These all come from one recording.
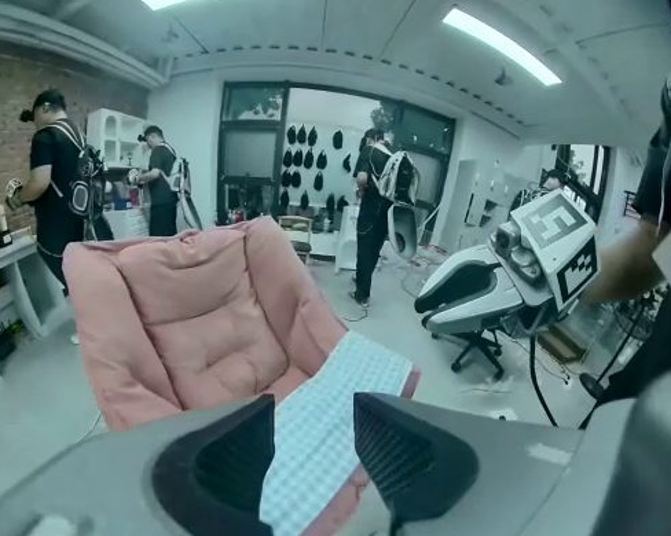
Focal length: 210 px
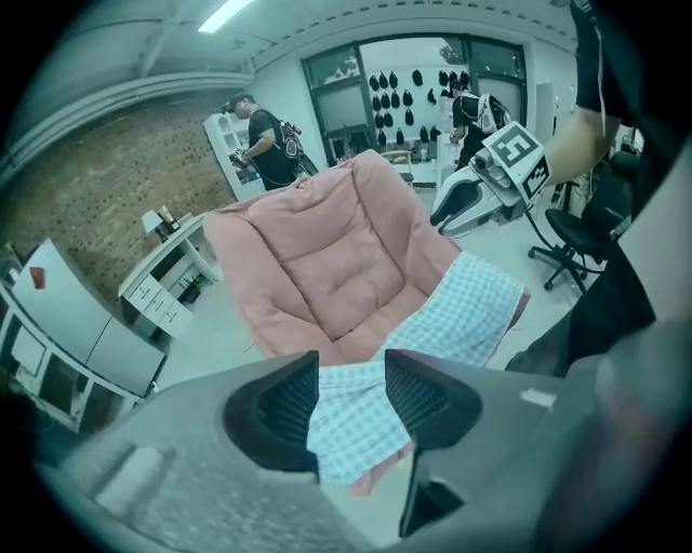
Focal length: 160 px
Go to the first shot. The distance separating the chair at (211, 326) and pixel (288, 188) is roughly 306 centimeters.
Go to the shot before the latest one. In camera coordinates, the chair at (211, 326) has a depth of 51 centimeters.
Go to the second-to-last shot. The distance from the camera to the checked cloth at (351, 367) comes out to 49 centimeters.
